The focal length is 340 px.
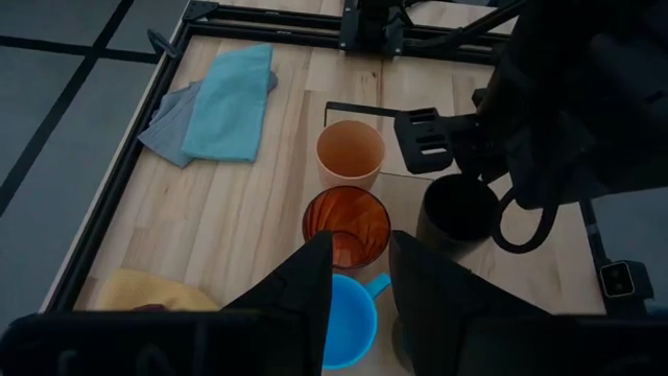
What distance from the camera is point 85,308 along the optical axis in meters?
0.441

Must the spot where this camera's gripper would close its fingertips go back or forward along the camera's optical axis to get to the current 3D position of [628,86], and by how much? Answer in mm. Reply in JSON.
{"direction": "forward", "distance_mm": 39}

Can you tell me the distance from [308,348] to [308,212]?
301 mm

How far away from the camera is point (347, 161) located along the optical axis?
0.422 metres

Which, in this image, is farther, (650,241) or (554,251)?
(650,241)

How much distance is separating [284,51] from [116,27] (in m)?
1.859

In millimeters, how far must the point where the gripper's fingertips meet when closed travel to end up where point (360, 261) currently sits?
292

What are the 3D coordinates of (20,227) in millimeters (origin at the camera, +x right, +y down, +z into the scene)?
(-1304, 148, 1381)

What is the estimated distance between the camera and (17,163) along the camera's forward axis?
151.7 centimetres

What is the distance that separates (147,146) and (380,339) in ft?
1.546

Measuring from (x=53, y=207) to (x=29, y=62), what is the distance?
3.139 feet

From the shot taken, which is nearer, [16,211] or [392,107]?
[392,107]

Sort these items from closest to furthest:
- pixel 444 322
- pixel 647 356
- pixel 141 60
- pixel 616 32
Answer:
pixel 647 356, pixel 444 322, pixel 616 32, pixel 141 60

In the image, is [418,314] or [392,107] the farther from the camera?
[392,107]

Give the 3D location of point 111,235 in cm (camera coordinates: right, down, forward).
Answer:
(-32.8, 6.5, 48.9)

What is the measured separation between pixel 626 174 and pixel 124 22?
247.9cm

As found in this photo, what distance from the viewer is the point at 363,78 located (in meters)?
0.649

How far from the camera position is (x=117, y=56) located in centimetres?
183.9

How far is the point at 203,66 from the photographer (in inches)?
25.44

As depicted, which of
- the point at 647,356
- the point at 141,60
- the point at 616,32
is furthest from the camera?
the point at 141,60

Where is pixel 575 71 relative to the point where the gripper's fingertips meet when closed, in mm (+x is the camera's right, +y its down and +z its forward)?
(116, -82, 66)

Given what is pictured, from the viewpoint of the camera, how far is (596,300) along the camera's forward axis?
1.564 ft

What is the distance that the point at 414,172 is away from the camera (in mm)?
264

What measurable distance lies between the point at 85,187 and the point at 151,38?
3.832 feet

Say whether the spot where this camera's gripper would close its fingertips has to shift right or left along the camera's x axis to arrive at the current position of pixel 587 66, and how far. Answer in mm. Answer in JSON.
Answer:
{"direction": "right", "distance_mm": 115}

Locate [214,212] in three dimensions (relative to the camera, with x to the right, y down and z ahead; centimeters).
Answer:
(-18.4, 3.2, 51.2)

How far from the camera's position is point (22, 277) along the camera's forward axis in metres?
1.289
